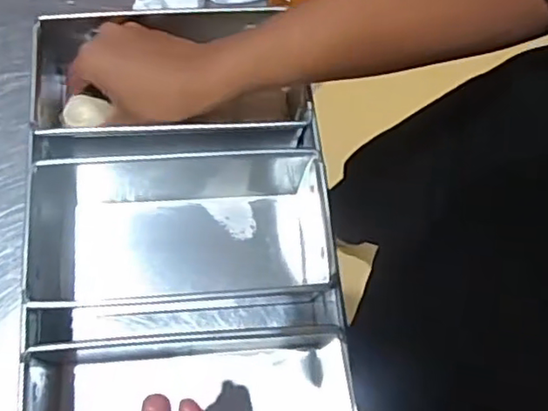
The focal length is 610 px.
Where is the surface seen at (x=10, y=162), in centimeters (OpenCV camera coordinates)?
(-22.9, -3.7, 51.2)

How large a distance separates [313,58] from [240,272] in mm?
191

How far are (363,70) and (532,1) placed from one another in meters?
0.11

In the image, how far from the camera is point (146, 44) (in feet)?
1.42

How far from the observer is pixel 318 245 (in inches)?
20.24

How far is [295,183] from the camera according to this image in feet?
1.72

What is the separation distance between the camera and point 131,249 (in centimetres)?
49.6

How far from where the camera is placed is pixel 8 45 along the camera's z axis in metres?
0.54

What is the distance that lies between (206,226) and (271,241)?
5.5 cm

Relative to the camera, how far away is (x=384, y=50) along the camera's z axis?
39.3 centimetres

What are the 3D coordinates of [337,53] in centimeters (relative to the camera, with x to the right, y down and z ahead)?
(4.1, -9.9, 39.9)

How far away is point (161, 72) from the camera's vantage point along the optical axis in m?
0.43

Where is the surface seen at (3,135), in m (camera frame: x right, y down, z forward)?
(-0.239, -0.061, 0.516)

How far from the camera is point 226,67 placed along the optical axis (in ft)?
1.36

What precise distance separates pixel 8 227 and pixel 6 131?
0.09 m

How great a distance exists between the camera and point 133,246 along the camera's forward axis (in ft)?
1.63
